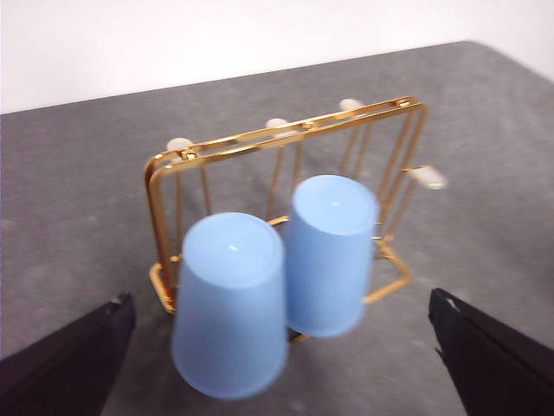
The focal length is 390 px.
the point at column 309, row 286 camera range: 26.8 cm
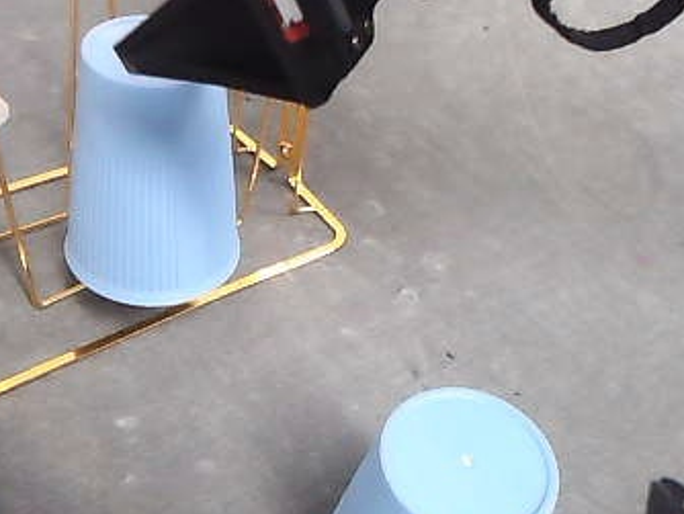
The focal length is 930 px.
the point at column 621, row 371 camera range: 49.8 cm
